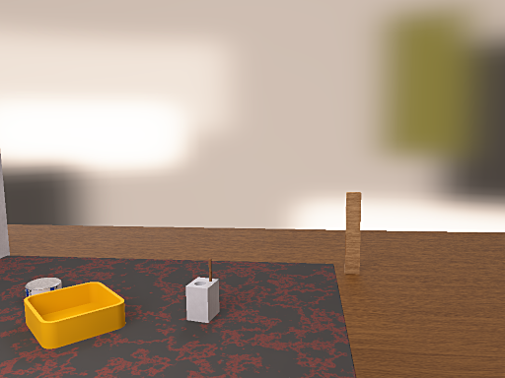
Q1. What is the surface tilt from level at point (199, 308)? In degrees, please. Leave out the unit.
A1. 90

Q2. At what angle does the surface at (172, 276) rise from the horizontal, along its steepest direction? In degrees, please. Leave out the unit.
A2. 0

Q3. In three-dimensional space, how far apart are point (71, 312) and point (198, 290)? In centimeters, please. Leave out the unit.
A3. 31.7

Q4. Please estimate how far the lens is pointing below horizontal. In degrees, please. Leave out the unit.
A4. 8

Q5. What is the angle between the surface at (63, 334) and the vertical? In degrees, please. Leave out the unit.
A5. 0

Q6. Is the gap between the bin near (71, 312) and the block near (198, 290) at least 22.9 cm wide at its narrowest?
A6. no

